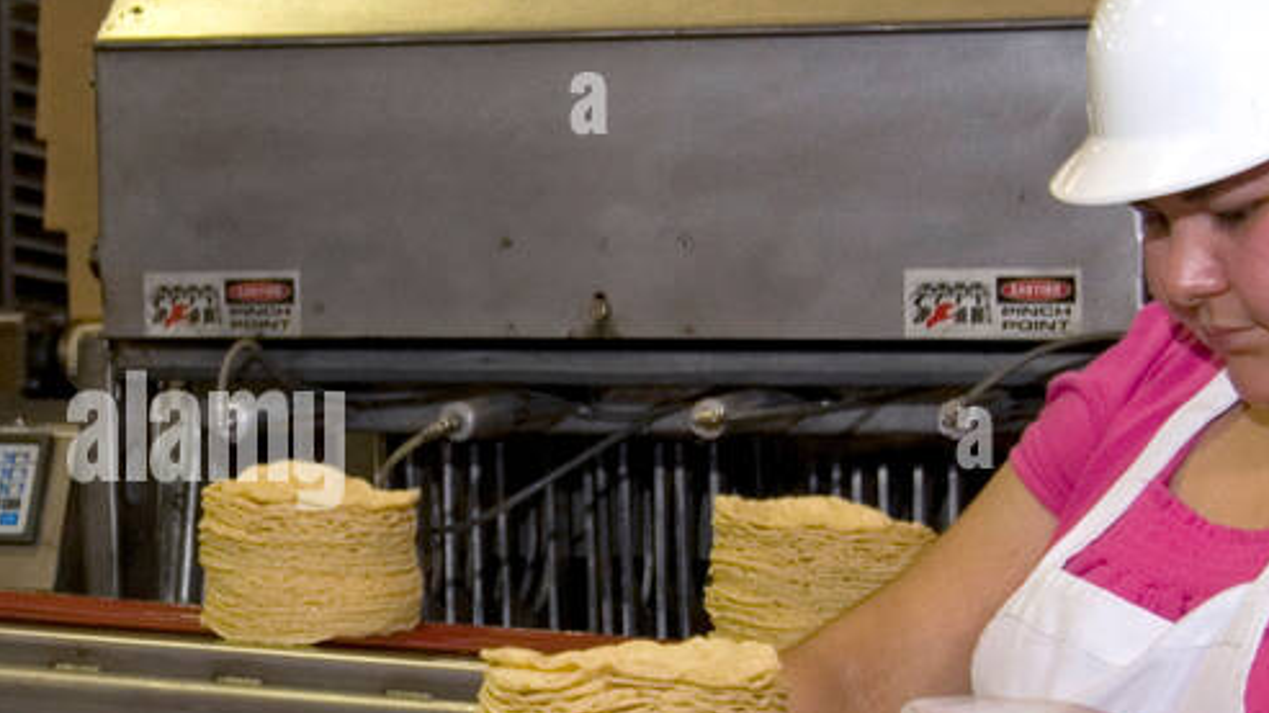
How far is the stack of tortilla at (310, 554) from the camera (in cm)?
276.0
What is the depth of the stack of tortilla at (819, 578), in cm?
292.8
